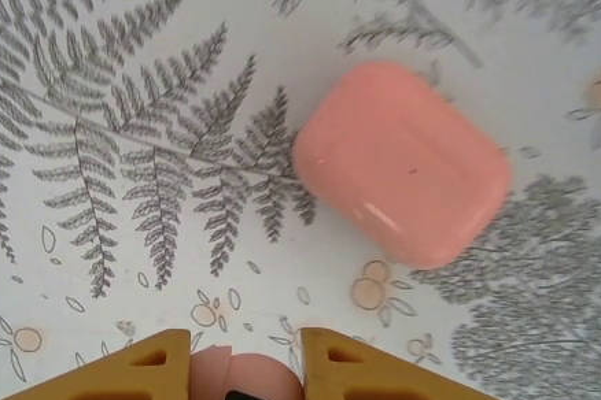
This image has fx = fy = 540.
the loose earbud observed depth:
8.2 cm
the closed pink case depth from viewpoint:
14.9 cm
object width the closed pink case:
5.8 cm
